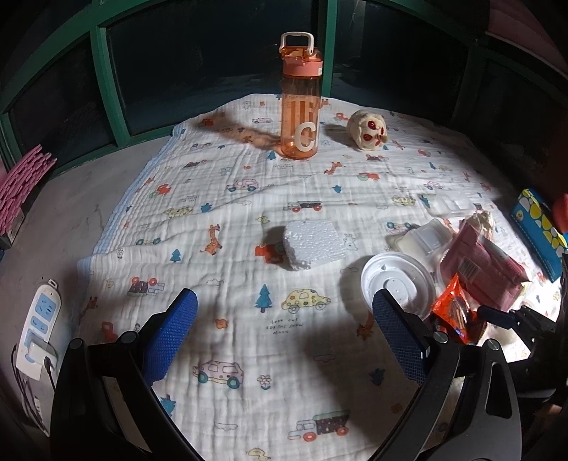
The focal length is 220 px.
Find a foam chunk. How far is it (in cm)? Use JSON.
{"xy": [312, 243], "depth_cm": 24.1}
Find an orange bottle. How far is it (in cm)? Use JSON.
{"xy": [300, 103], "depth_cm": 32.2}
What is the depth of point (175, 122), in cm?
52.4
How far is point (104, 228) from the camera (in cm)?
28.7
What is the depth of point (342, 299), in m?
0.22
